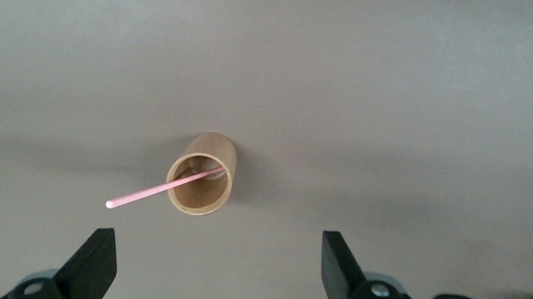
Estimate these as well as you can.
The left-right offset of the chopstick at [167, 187] with respect to the end effector is 80 mm to the left.
The approach-axis offset between the TCP and the chopstick at [167, 187] is 250 mm.
